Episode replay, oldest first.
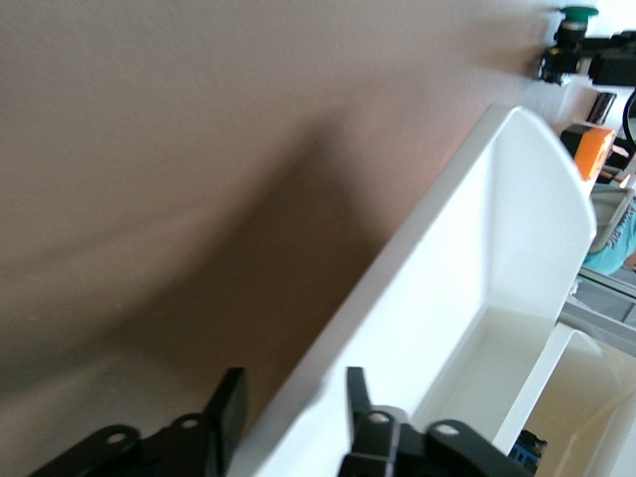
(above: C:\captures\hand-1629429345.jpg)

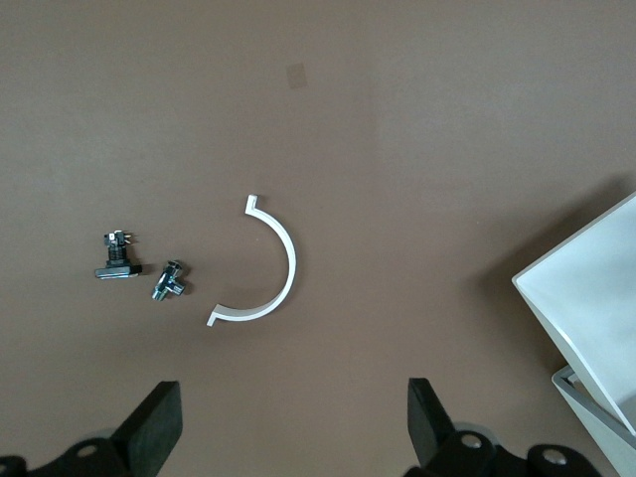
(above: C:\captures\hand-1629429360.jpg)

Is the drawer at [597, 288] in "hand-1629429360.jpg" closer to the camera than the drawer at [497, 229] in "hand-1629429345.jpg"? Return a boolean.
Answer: false
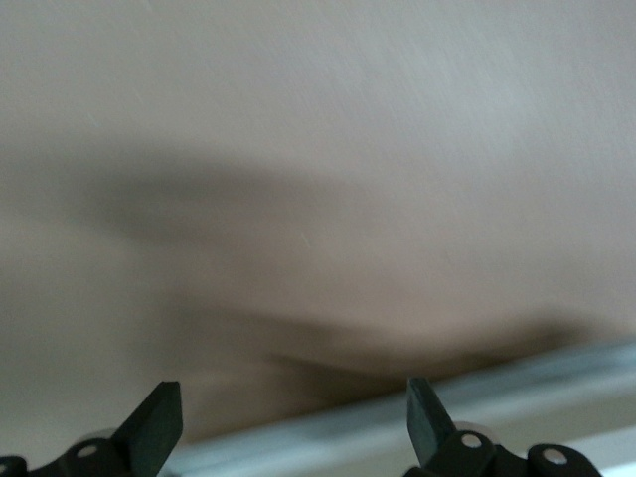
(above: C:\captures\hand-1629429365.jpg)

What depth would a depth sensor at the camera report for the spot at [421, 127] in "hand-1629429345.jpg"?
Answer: 32.4 cm
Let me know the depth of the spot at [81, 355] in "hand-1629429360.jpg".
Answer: 57.4 cm
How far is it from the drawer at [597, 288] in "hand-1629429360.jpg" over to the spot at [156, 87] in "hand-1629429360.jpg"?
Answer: 64.7 cm
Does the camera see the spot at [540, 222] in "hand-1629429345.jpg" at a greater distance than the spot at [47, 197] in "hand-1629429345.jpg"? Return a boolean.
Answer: true
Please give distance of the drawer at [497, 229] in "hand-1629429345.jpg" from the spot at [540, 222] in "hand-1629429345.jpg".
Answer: 3.2 cm
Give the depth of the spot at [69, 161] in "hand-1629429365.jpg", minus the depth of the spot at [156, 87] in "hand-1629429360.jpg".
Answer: -34.1 cm
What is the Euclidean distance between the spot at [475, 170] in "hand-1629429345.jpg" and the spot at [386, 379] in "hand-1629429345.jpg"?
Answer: 14.9 cm
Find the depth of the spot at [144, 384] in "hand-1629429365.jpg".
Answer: 20.3 cm
